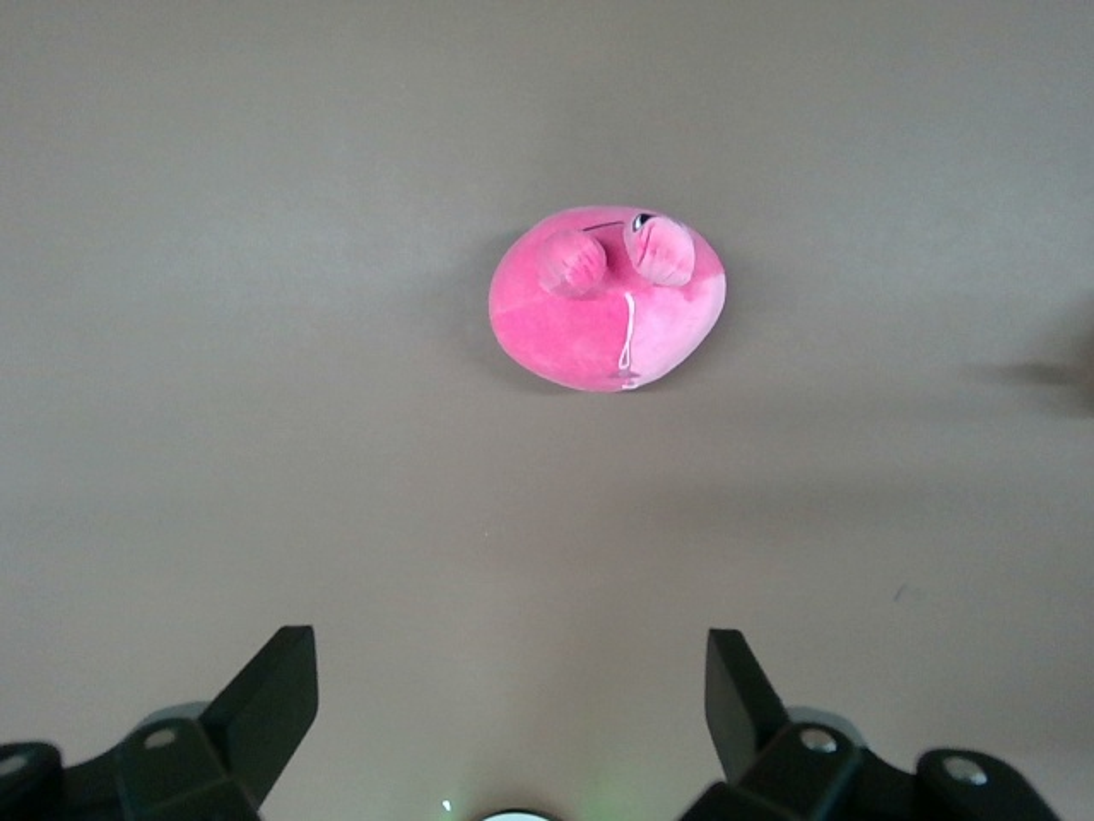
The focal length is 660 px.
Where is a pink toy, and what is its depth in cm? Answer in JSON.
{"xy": [609, 298], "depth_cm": 48.1}
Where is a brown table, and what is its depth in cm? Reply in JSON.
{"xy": [257, 259], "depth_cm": 62.5}
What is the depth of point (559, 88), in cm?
59.2
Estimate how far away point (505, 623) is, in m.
0.676
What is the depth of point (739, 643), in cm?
14.9
